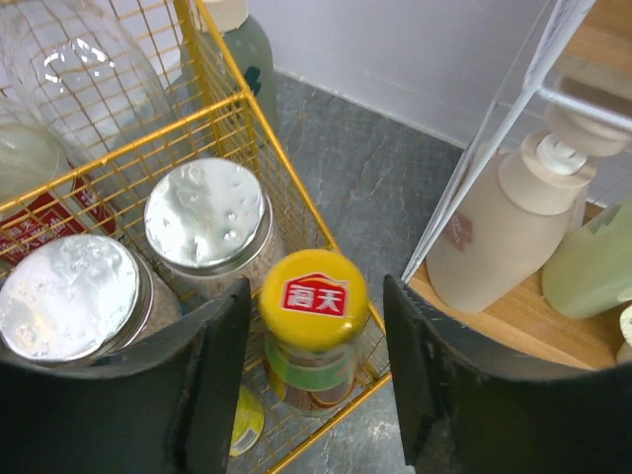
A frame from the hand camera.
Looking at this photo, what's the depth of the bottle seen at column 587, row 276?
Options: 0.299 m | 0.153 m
0.299 m
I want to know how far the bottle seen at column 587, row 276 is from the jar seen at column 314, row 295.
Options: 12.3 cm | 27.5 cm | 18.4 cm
27.5 cm
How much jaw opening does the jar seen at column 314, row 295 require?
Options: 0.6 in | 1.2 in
1.2 in
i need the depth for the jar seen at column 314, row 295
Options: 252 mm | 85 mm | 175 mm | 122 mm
122 mm
